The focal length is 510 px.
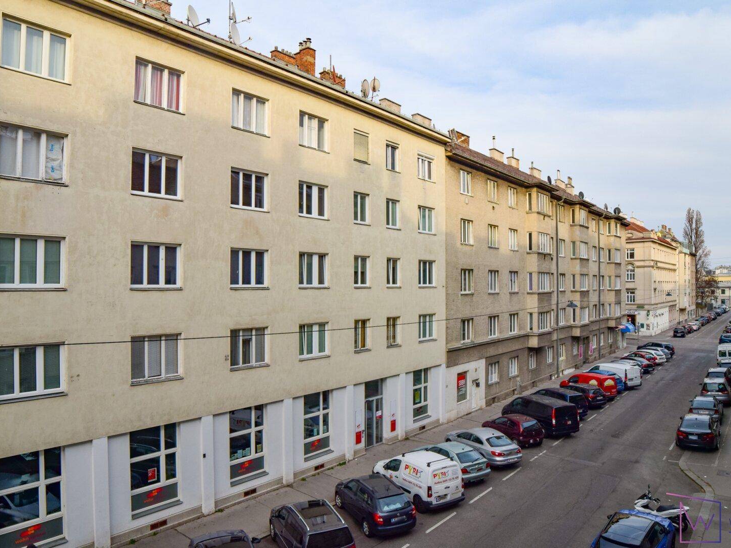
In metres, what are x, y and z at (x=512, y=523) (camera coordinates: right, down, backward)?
(4.47, 7.57, -15.34)

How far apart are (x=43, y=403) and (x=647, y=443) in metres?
24.3

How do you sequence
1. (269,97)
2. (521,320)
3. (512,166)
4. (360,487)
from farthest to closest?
(512,166) > (521,320) > (269,97) > (360,487)

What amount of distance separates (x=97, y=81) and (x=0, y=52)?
224 centimetres

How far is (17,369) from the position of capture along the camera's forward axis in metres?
12.7

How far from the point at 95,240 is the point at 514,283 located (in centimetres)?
2703

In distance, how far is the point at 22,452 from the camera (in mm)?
12593

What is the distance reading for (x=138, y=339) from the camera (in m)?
15.0

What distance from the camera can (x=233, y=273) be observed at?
57.7ft

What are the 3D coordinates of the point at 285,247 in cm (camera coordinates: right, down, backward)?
(-300, -101, -1910)

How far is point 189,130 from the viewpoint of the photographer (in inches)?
644

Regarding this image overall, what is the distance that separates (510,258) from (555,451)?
14.7 metres

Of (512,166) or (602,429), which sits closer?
(602,429)

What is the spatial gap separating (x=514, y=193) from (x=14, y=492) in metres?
31.4

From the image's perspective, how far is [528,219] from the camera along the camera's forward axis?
118ft

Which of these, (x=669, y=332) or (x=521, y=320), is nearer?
(x=521, y=320)

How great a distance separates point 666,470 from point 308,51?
2287 centimetres

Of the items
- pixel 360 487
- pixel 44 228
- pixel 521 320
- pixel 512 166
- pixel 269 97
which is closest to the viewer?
pixel 44 228

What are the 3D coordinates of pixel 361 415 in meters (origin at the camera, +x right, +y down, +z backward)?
(-0.16, 6.17, -22.17)

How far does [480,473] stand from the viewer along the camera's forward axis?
18.5 metres

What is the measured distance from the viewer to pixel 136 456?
14878 mm

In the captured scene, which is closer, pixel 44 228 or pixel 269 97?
pixel 44 228

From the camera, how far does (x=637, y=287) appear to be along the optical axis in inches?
2782
